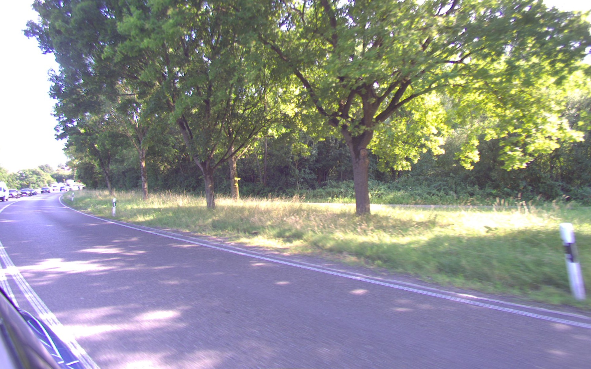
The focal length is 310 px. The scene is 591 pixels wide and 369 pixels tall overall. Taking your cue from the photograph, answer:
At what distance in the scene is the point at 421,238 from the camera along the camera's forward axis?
26.3 feet

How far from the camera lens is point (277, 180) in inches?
1297

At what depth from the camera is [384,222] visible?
11.3 meters

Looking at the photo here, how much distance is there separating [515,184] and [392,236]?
1955cm

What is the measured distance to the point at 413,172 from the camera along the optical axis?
3025 cm

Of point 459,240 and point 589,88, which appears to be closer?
point 459,240

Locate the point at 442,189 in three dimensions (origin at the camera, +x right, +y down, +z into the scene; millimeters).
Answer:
(12416, 503, 25168)

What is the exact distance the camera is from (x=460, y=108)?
45.5ft

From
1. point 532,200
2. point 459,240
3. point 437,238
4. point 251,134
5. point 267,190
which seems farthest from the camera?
point 267,190

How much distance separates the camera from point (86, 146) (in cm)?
3364

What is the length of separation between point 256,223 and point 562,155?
22278 millimetres

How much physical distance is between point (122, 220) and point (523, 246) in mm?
15165

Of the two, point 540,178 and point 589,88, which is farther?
point 540,178

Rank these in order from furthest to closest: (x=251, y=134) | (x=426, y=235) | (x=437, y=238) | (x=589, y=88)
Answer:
(x=251, y=134), (x=589, y=88), (x=426, y=235), (x=437, y=238)

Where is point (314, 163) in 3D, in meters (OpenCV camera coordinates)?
(2.45, -2.07, 32.54)

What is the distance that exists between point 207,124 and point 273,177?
2256cm

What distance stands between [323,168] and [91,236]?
2502 centimetres

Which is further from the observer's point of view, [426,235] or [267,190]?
[267,190]

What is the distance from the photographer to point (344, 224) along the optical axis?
35.9ft

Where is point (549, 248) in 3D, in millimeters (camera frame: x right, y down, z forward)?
(5389, 1327, 6407)

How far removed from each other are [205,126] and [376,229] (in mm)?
9526

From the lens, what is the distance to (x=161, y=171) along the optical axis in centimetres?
4350

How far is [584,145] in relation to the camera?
21.0 metres
